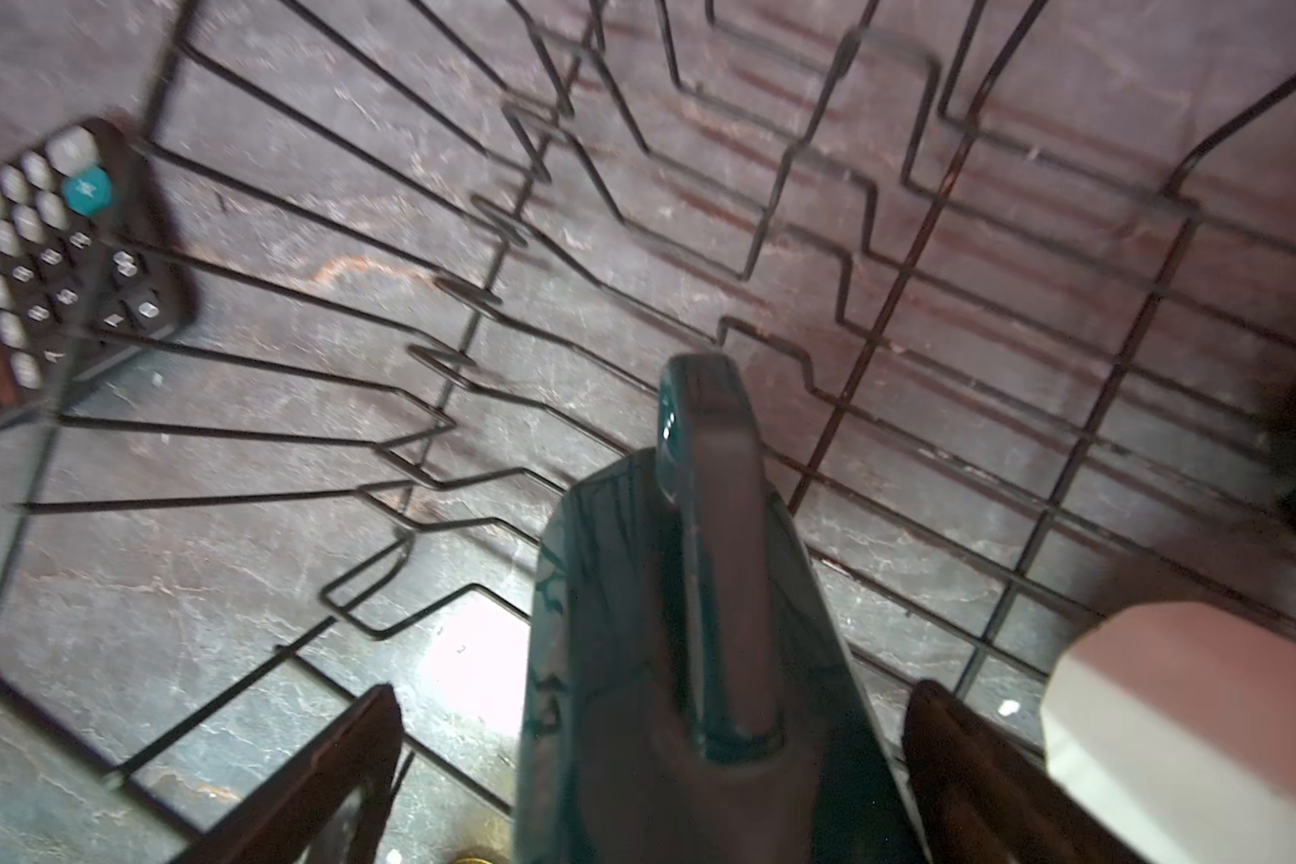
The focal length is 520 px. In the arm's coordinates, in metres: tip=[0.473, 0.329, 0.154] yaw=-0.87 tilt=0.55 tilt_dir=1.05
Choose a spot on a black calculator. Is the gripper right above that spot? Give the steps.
Black calculator: at (51, 181)
Spot straight below the gripper: (701, 558)
Offset right in the image ≈ -0.328 m
Offset up in the image ≈ 0.174 m
Image right, in the arm's axes = (cos(yaw), sin(yaw)) = (cos(-0.87), sin(-0.87)) = (0.645, -0.764)
Image up, in the arm's axes = (-sin(yaw), cos(yaw)) = (0.764, 0.645)
Move = offset right * image right + offset up * image up = -0.328 * (0.645, -0.764) + 0.174 * (0.764, 0.645) = (-0.079, 0.363) m
Goal = tip + move = (0.473, 0.329) + (-0.079, 0.363) = (0.394, 0.692) m
Distance to move = sqrt((-0.079)^2 + 0.363^2) = 0.371 m
Lined up (within 0.02 m)? 0.371 >= 0.02, so no
